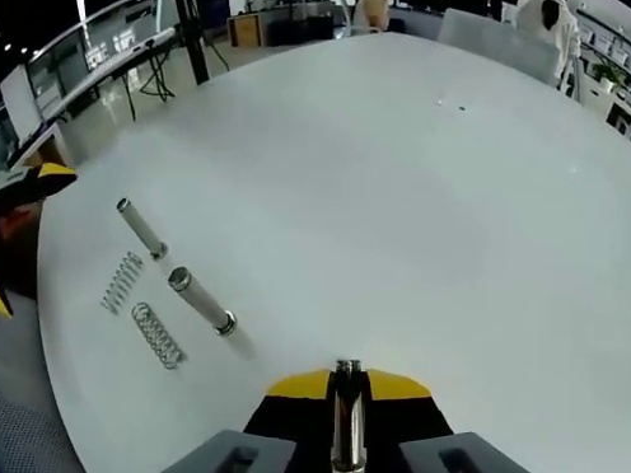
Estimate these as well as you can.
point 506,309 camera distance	6 in.
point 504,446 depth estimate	3 in.
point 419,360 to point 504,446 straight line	3 in.
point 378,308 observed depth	6 in.
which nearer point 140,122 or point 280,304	Point 280,304.
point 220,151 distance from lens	11 in.
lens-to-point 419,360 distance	5 in.
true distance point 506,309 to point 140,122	24 in.
